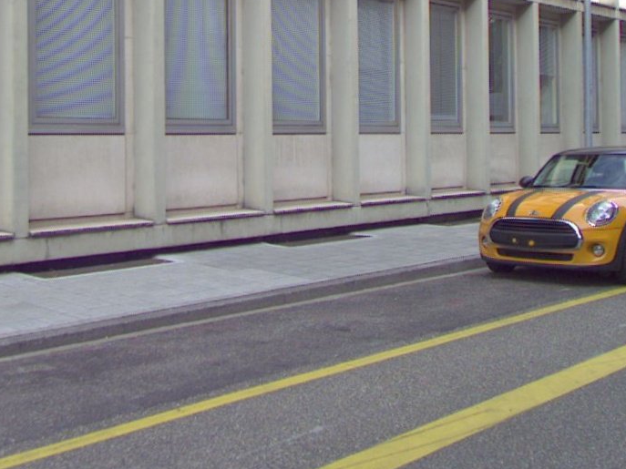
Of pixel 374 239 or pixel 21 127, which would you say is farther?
pixel 374 239

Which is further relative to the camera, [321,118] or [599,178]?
[321,118]

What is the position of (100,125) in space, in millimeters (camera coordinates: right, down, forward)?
(-2474, -1213, 10278)

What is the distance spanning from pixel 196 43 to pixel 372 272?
3.74m

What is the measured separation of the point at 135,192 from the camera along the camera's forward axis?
10791mm

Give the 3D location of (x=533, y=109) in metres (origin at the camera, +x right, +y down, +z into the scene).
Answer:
(4.17, -2.34, 18.10)

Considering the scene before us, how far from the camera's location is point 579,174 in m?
12.4

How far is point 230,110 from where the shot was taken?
11995mm

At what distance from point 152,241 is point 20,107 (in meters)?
2.34

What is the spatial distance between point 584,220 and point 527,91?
8599mm

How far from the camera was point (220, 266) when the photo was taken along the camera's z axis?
32.7 feet

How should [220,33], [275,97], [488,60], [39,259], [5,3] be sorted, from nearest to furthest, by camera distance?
[5,3]
[39,259]
[220,33]
[275,97]
[488,60]

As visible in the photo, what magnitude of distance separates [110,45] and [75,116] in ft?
3.29

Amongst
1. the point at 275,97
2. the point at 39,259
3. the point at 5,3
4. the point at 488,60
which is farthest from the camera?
the point at 488,60

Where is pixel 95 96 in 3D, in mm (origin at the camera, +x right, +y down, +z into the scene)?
(-2538, -1529, 10266)

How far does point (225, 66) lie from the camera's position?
39.0 feet

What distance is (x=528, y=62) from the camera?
59.2ft

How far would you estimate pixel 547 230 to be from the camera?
10173 millimetres

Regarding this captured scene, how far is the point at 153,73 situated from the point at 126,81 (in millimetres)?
354

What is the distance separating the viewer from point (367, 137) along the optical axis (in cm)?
1436

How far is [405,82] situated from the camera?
1512 centimetres

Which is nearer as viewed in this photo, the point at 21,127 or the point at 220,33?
the point at 21,127

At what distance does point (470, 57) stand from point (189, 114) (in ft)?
22.7
